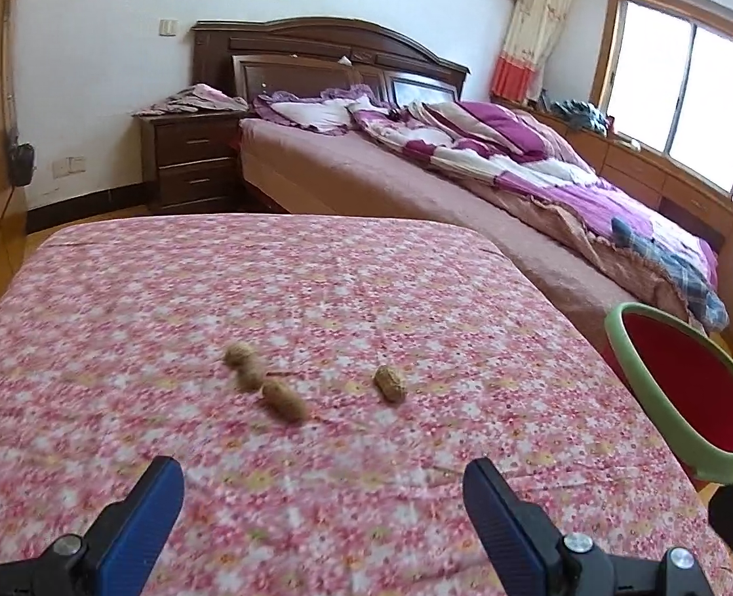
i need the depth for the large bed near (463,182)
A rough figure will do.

The large bed near (463,182) sits about 124 cm away.

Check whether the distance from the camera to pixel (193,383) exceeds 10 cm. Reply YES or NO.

YES

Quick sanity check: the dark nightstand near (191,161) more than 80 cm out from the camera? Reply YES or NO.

YES

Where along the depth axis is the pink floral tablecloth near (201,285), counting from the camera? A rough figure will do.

Looks like 33 cm.

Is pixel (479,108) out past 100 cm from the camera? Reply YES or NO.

YES

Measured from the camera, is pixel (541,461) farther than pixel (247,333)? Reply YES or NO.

NO

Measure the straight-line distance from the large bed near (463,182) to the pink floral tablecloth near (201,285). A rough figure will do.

They're about 108 cm apart.

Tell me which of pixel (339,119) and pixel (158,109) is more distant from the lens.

Pixel (339,119) is further.

